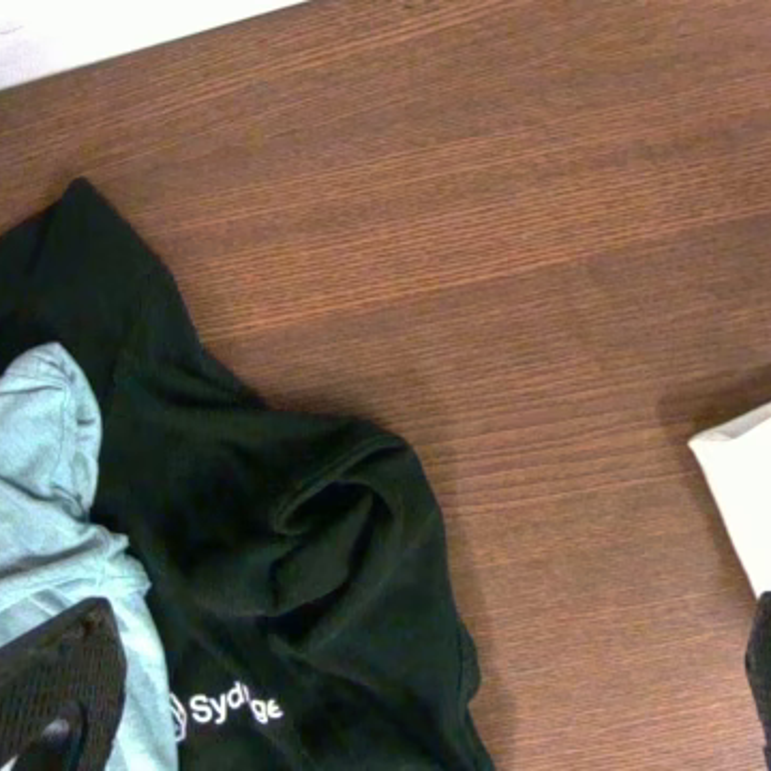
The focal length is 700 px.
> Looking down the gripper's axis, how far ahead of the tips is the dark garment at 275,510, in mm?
about 160mm
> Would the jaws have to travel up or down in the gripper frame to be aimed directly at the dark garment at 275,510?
down
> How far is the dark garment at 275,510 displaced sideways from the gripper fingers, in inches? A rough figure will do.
left: 3in
